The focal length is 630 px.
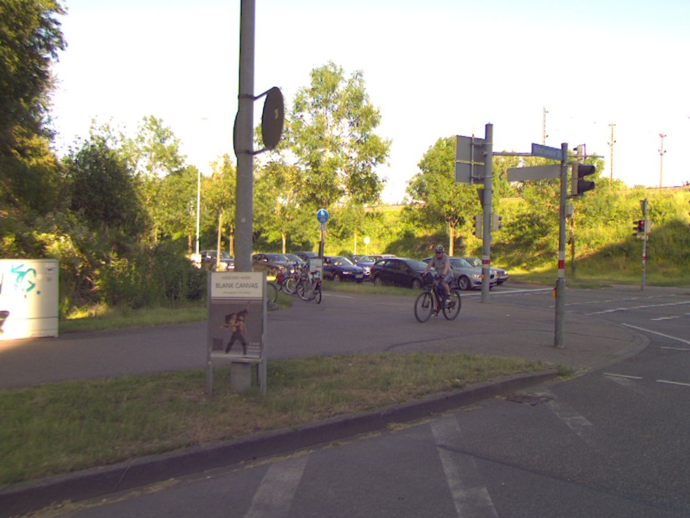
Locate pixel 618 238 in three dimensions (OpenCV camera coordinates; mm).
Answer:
(20459, -1468, 48722)

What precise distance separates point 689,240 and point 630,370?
134ft

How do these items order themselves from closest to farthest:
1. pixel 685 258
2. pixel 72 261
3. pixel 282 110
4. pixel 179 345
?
pixel 282 110 < pixel 179 345 < pixel 72 261 < pixel 685 258

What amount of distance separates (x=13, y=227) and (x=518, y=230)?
4975cm

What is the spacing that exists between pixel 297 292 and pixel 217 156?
1762cm

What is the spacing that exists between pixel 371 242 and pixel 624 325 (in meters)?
55.4

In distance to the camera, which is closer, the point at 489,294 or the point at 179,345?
the point at 179,345

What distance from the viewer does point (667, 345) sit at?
39.3 ft

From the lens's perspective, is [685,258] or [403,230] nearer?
[685,258]

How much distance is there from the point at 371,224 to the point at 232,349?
68.6 m

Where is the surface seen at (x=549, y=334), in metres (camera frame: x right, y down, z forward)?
(4.00, 1.43, 12.75)

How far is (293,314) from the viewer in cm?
1361

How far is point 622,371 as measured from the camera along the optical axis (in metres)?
8.83

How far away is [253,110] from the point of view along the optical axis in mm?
6479

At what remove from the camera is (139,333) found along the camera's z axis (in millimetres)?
9873

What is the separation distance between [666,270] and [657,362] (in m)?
36.8

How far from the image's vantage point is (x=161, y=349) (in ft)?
28.2

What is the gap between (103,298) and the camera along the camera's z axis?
13.6 m

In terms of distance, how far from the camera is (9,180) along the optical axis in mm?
17526

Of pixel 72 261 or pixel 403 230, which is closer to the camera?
pixel 72 261

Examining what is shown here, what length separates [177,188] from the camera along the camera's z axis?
45587 mm

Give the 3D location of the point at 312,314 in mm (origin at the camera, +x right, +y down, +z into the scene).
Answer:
(-710, 1141, 13601)

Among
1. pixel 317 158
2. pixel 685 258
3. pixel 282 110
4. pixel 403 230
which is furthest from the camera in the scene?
pixel 403 230
